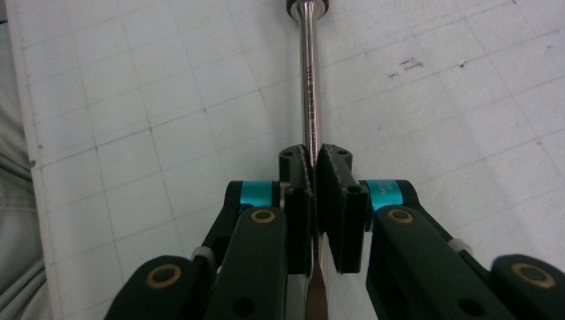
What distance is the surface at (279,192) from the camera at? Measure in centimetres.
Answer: The estimated depth of the surface at (279,192) from the camera is 8.2 centimetres.
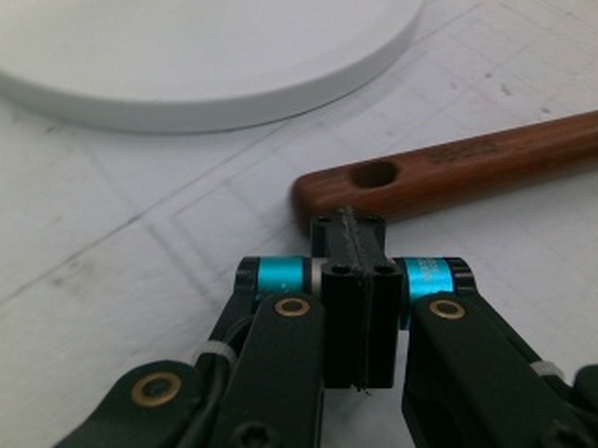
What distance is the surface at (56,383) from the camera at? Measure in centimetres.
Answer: The estimated depth of the surface at (56,383) from the camera is 9.6 centimetres.
